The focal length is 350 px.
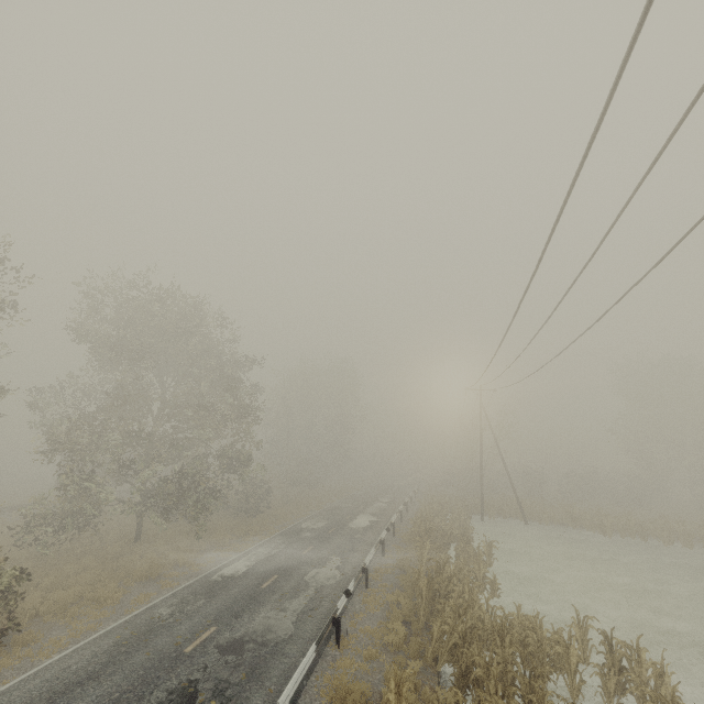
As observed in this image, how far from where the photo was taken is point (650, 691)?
790 centimetres

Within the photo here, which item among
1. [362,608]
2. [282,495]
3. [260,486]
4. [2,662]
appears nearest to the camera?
[2,662]

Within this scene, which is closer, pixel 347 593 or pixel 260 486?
pixel 347 593

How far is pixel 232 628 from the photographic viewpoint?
12.0 meters

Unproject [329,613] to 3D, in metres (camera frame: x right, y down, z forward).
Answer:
(-0.86, 9.98, 13.45)

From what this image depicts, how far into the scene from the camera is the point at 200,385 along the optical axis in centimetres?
2336

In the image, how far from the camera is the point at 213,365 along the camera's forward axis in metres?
23.6

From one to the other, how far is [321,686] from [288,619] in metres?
3.71

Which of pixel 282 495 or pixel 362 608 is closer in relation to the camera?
pixel 362 608

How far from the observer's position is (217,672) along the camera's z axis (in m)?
9.72

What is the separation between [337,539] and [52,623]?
48.4 ft

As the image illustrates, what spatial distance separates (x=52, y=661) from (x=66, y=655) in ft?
1.20

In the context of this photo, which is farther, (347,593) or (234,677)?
(347,593)

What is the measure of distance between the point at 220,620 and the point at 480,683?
868 cm

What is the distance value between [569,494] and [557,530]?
1822 cm

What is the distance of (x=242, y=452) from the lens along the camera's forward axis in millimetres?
24109

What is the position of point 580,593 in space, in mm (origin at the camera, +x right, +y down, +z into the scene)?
(11449, 12111, 17656)

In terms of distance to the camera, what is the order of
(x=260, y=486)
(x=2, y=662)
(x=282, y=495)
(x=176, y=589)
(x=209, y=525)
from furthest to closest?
(x=282, y=495), (x=260, y=486), (x=209, y=525), (x=176, y=589), (x=2, y=662)

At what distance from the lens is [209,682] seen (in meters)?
9.31

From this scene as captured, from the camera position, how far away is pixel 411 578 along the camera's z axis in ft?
52.7
